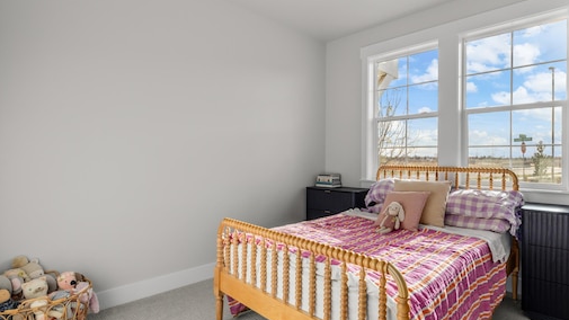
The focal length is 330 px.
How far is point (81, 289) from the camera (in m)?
2.30
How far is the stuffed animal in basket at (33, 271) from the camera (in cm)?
223.8
